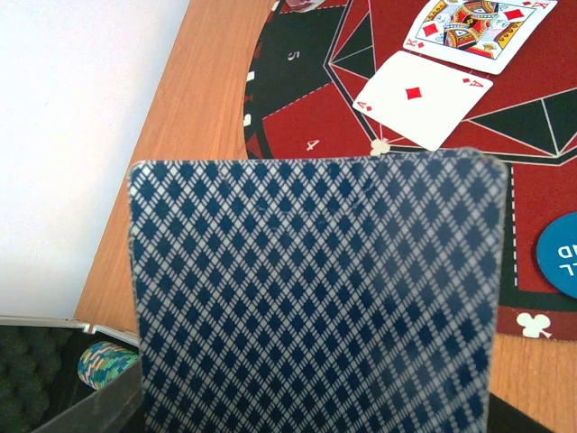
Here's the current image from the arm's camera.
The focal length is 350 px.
camera depth of the surface at column 479, row 45	25.1 cm
depth reading for the green-speckled chip located at column 105, row 361	30.2 cm
sensor-to-surface at column 475, row 180 distance	5.0 cm
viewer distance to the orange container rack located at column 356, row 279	Not in the image
pixel of the blue diamond-patterned playing card	column 316, row 298
